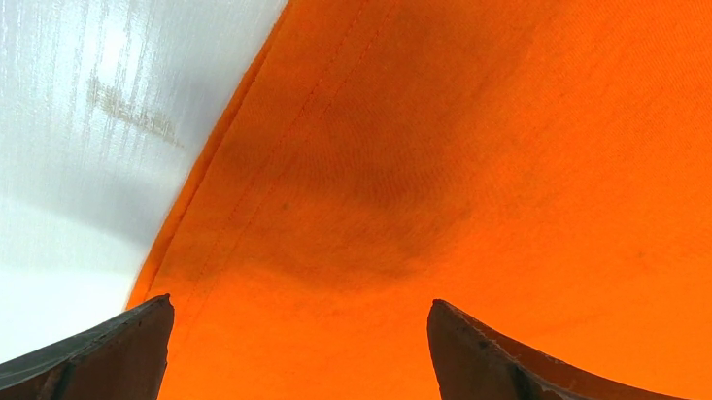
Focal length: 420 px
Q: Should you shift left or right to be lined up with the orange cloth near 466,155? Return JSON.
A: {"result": "right"}
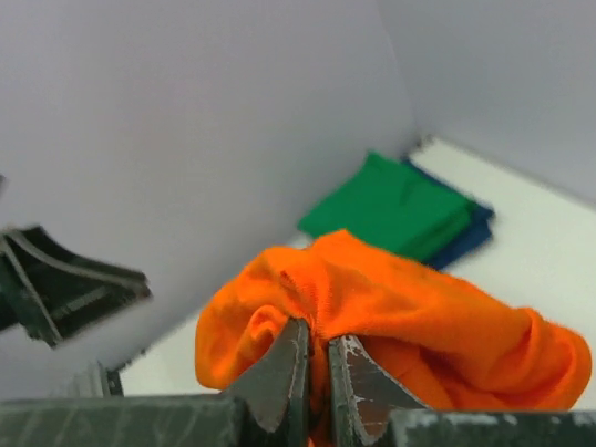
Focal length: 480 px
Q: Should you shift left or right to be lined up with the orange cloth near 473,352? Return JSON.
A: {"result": "right"}
